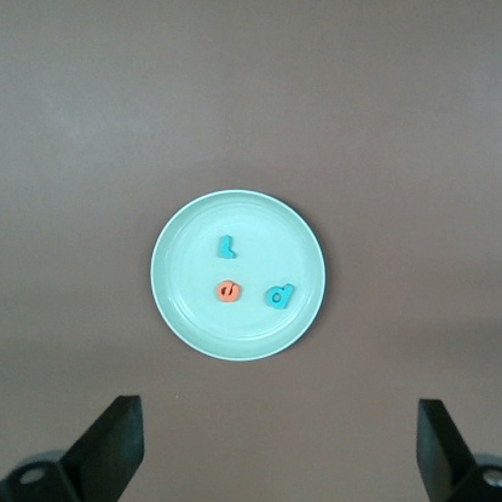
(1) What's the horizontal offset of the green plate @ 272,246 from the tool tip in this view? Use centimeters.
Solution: left by 3.5 cm
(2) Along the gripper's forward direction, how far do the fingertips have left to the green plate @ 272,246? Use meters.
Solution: 0.388 m
